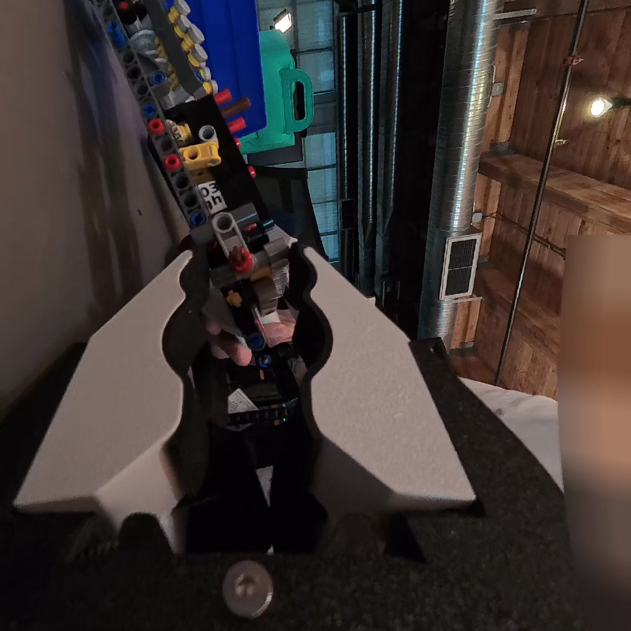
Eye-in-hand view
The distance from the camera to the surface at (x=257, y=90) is 42.2 centimeters.
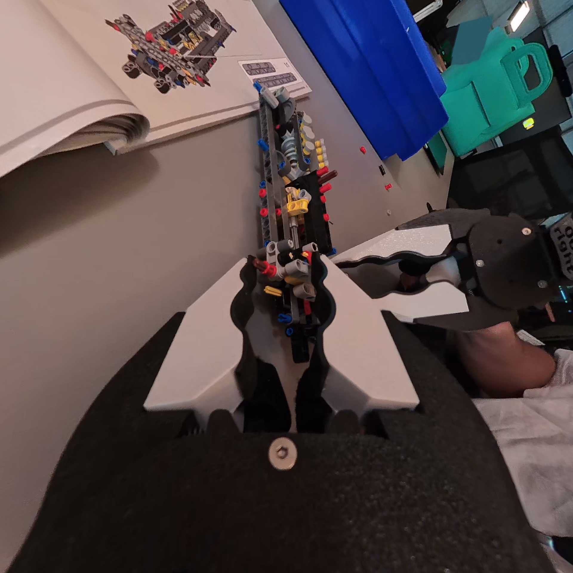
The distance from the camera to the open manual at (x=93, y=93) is 10.3 centimeters.
